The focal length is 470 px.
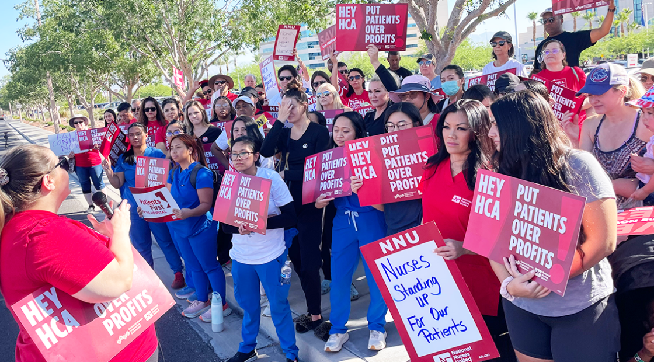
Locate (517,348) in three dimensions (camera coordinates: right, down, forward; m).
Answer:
(0.94, 0.83, 2.34)

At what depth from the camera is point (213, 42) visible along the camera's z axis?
62.8 ft

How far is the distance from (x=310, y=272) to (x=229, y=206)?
0.97 m

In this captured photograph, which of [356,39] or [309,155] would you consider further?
[356,39]

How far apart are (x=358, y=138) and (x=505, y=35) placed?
10.3ft

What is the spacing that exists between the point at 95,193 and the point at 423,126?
86.7 inches

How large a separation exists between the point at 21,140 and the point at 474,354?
134 feet

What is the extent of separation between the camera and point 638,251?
2395 mm

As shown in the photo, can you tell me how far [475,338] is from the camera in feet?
8.64

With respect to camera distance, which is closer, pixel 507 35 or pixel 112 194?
pixel 507 35

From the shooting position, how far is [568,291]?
6.97 ft

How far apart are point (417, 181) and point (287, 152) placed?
161 centimetres

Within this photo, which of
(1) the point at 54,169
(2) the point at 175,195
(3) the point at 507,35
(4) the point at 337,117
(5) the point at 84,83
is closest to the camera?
(1) the point at 54,169

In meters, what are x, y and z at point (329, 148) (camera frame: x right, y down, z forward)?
(0.02, -0.31, 4.44)

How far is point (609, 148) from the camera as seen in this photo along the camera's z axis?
326 centimetres

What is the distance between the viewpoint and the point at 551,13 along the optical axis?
237 inches

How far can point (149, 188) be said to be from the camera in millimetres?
4797

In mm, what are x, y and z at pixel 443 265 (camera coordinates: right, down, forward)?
(665, 481, 2689)

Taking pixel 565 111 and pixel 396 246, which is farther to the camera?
pixel 565 111

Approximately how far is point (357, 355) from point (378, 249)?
4.32ft

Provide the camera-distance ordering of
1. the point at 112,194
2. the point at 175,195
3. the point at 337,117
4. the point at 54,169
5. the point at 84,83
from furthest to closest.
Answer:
1. the point at 84,83
2. the point at 112,194
3. the point at 175,195
4. the point at 337,117
5. the point at 54,169

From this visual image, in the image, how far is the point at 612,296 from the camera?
2.18m

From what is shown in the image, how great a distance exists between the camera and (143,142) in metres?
6.12
